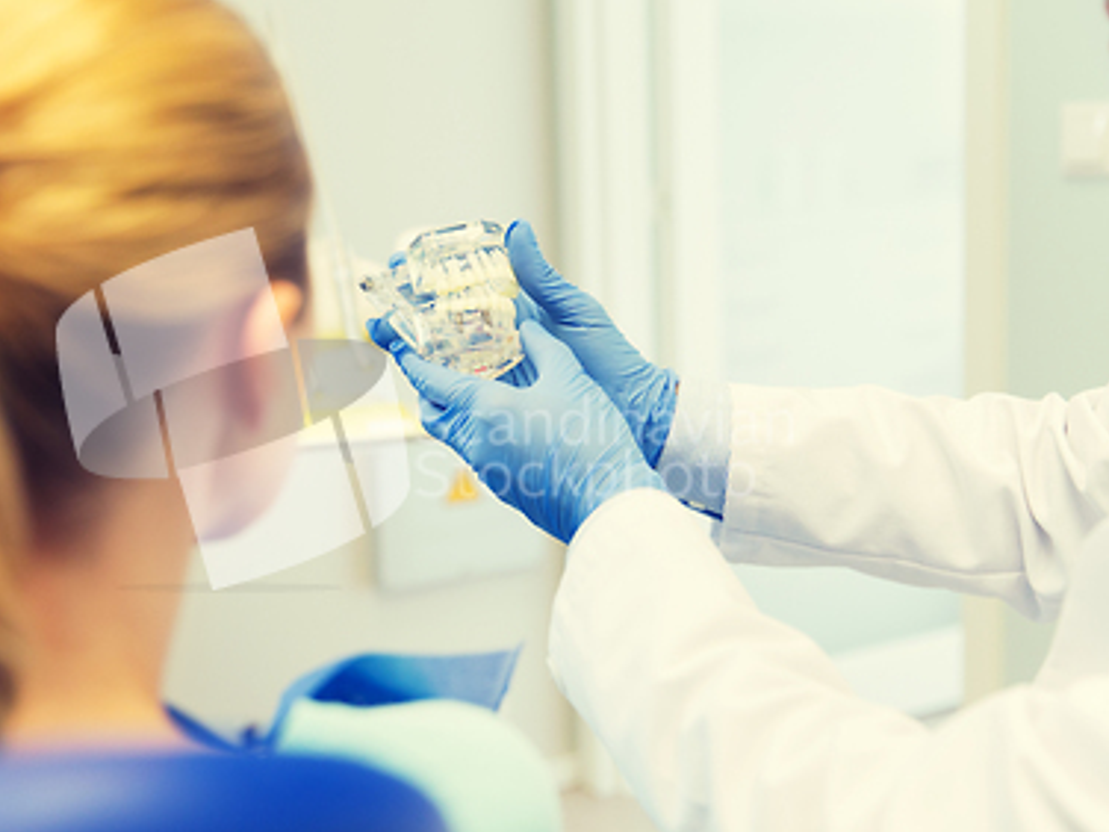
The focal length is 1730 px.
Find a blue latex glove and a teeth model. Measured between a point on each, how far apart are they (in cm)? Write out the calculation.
Blue latex glove: pixel (529, 432), depth ≈ 83.9 cm
Teeth model: pixel (455, 299), depth ≈ 87.1 cm
Difference across the image ≈ 7.5 cm
Depth difference = 87.1 − 83.9 = 3.2 cm
Distance = √(difference across the image² + depth difference²) = √(7.5² + 3.2²) = 8.2 cm
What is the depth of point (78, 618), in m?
0.63
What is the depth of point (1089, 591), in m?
0.73
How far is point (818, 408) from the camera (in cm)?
100.3
